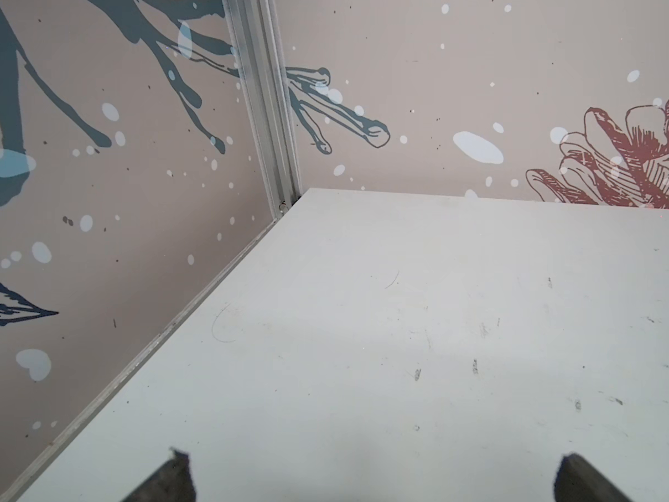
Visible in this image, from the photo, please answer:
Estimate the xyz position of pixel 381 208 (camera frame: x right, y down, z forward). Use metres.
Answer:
(0.059, -0.048, 0.452)

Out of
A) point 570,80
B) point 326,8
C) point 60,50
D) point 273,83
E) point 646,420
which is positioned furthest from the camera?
point 273,83

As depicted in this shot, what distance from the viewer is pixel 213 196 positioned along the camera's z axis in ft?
1.486

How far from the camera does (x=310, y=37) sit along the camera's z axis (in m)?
0.470

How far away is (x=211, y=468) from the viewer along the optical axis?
0.220m

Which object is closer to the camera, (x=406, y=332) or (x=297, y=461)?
(x=297, y=461)

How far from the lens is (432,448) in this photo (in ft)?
0.680

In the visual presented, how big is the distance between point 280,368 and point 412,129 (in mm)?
333

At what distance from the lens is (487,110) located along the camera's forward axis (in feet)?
1.421

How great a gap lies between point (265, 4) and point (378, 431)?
17.61 inches

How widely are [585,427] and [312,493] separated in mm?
159

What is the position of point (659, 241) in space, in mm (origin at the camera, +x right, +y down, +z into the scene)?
(311, -8, 329)

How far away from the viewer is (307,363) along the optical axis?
0.273 metres

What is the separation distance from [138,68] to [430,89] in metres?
0.306

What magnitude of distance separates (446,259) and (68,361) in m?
0.330

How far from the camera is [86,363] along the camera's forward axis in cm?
33.0

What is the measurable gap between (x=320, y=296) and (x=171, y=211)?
0.596ft

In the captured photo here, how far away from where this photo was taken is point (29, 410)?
0.294 metres

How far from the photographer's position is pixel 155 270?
0.386 meters

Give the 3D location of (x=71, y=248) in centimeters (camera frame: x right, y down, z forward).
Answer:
(-20.4, -0.1, 31.2)

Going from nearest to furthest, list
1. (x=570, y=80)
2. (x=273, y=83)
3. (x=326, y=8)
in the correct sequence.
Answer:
(x=570, y=80)
(x=326, y=8)
(x=273, y=83)

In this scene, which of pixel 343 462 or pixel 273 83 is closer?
pixel 343 462

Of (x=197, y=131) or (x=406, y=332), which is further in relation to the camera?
(x=197, y=131)
